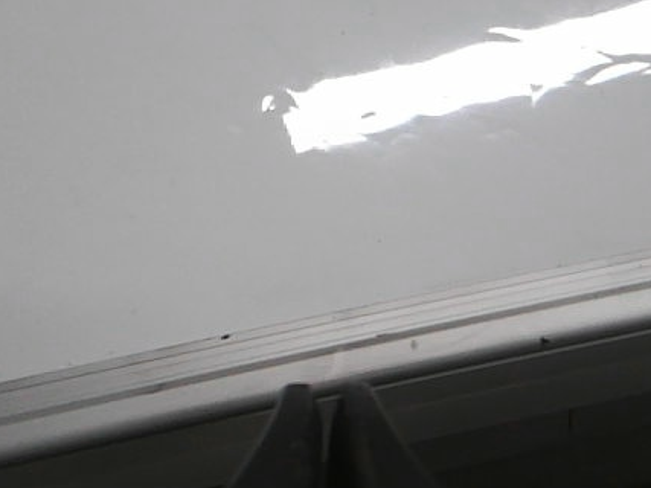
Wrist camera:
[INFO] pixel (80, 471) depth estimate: 18.9 cm
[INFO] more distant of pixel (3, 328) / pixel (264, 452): pixel (3, 328)
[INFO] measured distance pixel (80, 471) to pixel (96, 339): 3.3 cm
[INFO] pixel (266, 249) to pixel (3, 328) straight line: 7.2 cm
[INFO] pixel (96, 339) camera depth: 20.1 cm
